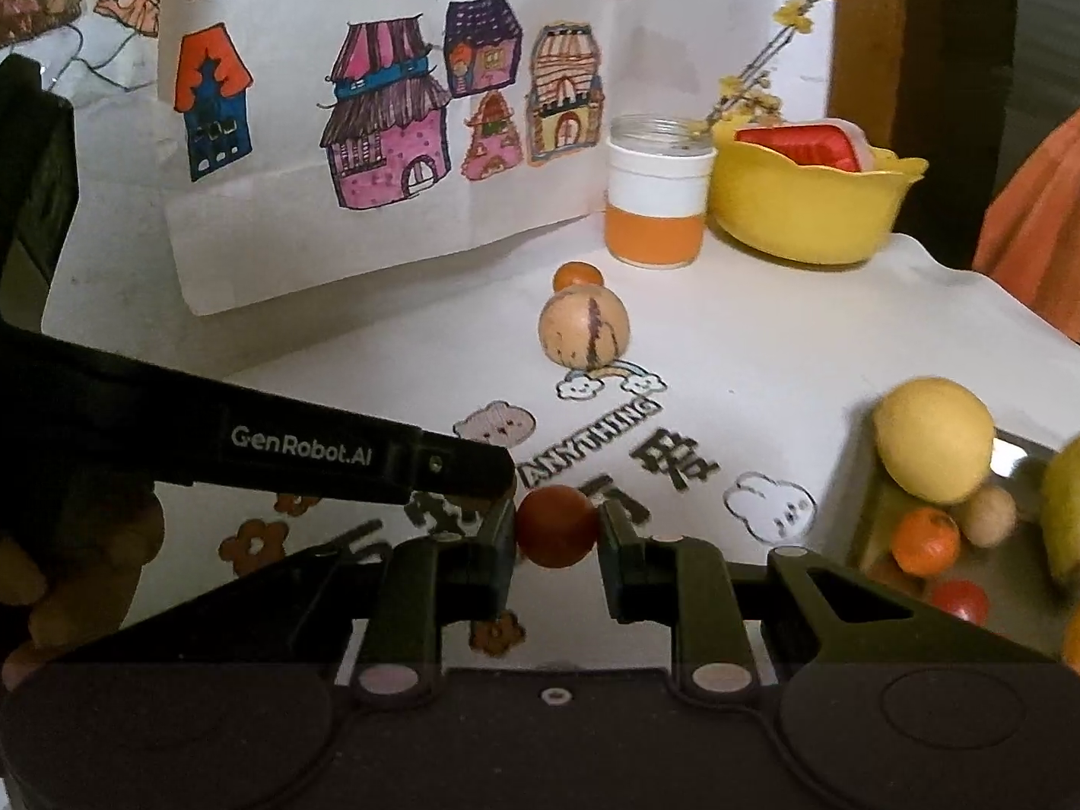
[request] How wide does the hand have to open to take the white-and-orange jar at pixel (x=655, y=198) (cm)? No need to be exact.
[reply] It measures about 8 cm.
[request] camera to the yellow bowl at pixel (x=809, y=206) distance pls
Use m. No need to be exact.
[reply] I'd say 0.38 m.
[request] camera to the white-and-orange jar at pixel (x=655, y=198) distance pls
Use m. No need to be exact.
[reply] The depth is 0.39 m.
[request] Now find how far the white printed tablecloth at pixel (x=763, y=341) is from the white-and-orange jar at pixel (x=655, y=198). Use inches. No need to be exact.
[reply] 5 in
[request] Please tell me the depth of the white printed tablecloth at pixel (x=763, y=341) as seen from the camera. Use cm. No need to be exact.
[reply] It's about 34 cm away.
